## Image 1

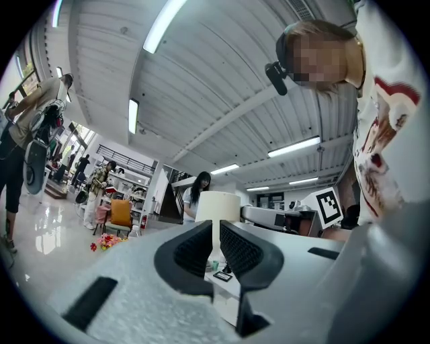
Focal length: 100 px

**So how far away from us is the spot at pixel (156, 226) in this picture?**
3.52 meters

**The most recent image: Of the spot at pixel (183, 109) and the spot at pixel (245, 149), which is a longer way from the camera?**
the spot at pixel (245, 149)

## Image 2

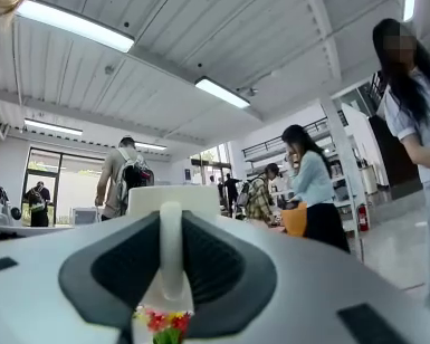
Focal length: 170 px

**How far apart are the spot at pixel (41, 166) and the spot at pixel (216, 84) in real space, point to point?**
5.15 meters

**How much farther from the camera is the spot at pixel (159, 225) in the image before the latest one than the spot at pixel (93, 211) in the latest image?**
1.81 meters

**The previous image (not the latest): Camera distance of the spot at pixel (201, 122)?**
2.28 meters

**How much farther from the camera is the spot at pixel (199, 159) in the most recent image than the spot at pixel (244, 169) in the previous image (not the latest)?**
1.54 meters

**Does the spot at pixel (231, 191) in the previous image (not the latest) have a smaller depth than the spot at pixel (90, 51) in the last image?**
nope

